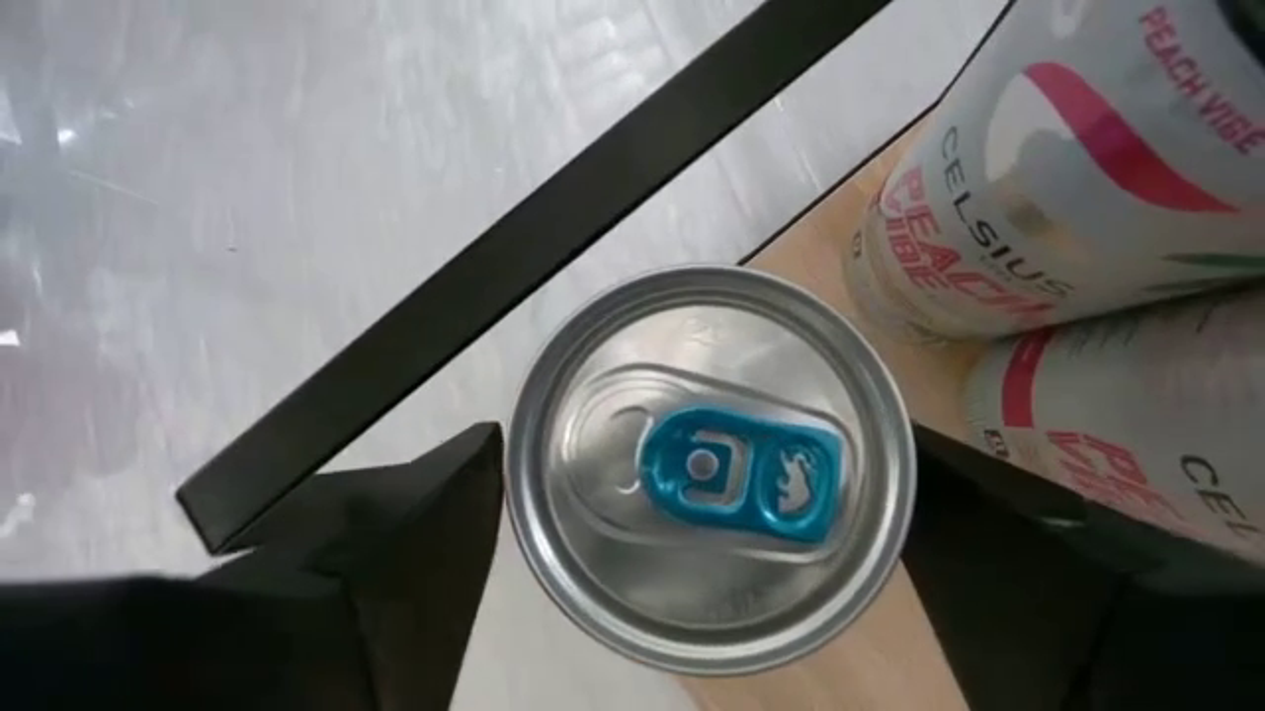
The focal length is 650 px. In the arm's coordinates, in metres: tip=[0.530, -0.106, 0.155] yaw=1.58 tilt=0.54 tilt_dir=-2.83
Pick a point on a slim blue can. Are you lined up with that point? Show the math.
Slim blue can: pixel (714, 474)
Spot straight below the gripper: (690, 466)
Offset right in the picture ≈ 0.005 m
Offset up in the picture ≈ -0.001 m
Picture right, in the arm's axes = (cos(yaw), sin(yaw)) = (cos(1.58), sin(1.58)) = (-0.009, 1.000)
Picture up, in the arm's axes = (-sin(yaw), cos(yaw)) = (-1.000, -0.009)
Move = offset right × picture right + offset up × picture up = 0.005 × (-0.009, 1.000) + (-0.001) × (-1.000, -0.009) = (0.001, 0.005) m
Target = tip + move = (0.530, -0.106) + (0.001, 0.005) = (0.531, -0.101) m
Length of the move = √(0.001² + 0.005²) = 0.005 m
Lined up (within 0.02 m)? 0.005 < 0.02, so yes
